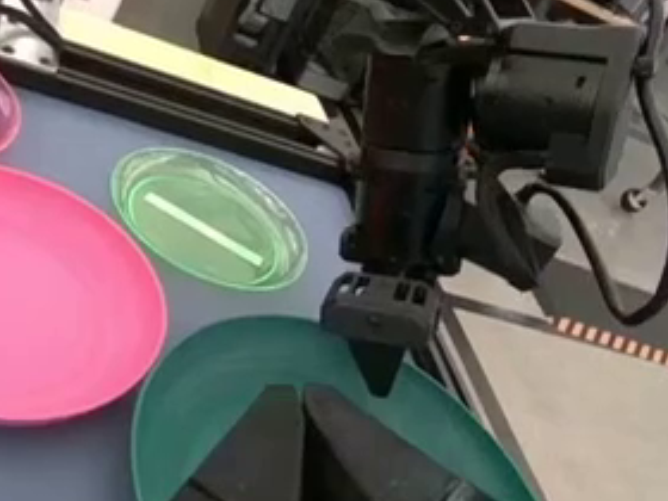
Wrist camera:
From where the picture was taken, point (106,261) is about 45 centimetres away.
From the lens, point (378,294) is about 41 centimetres away.
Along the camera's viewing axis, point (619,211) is 365 centimetres out.
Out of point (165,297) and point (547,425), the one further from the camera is point (547,425).
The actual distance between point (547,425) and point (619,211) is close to 178 centimetres.
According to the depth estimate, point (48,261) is 44 centimetres from the camera.
